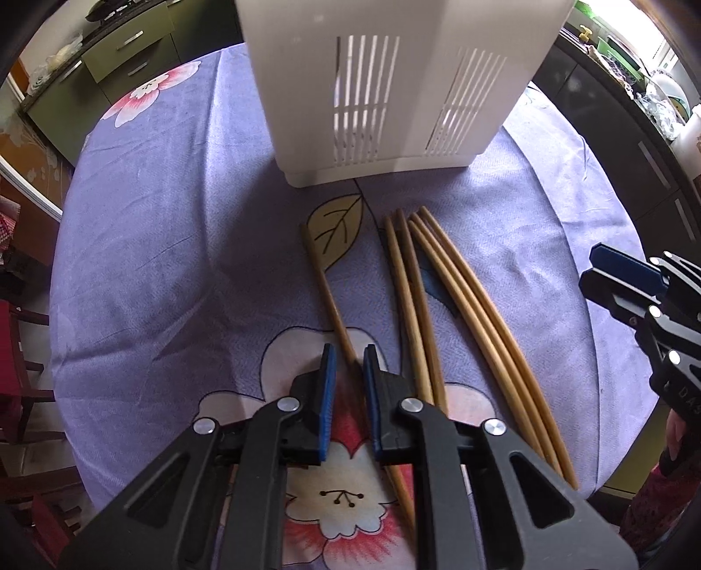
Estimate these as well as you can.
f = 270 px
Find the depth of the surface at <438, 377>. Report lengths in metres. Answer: 0.126 metres
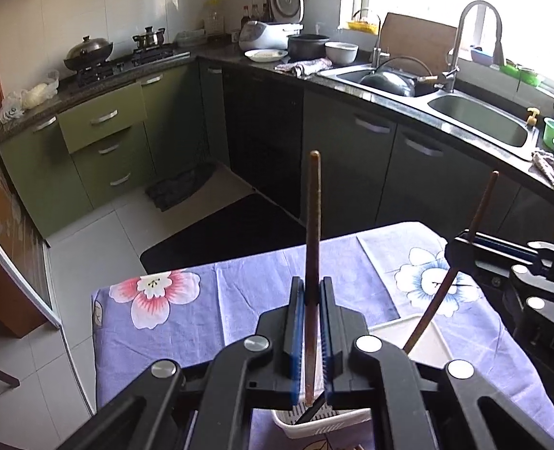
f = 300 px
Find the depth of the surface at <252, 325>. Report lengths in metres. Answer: 0.396 metres
